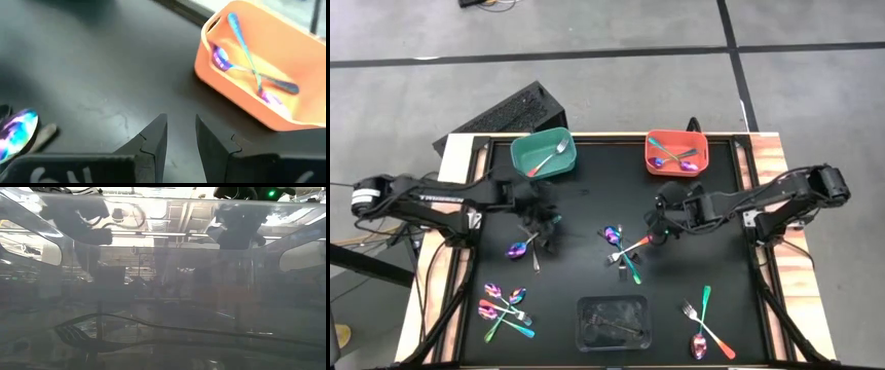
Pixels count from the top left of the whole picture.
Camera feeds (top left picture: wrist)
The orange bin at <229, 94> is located 6.5 in from the end effector's fingertips.
